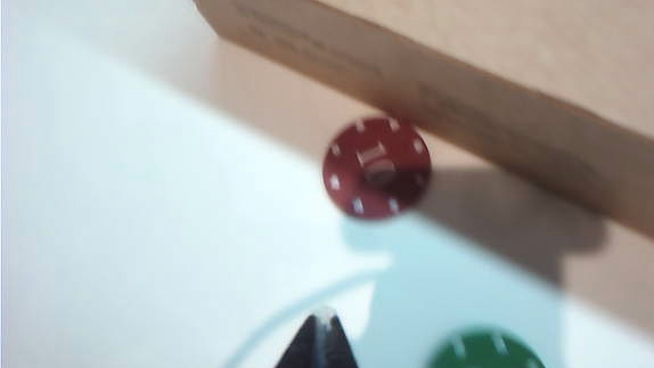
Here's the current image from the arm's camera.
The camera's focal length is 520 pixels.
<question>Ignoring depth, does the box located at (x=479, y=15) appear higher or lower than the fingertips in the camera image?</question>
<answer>In the camera image, the box located at (x=479, y=15) appears higher than the fingertips.</answer>
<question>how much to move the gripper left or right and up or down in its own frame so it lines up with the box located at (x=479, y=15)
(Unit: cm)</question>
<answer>Go 3.4 cm right and 3.7 cm up.</answer>
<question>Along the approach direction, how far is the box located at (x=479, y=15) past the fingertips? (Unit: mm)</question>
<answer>57 mm.</answer>
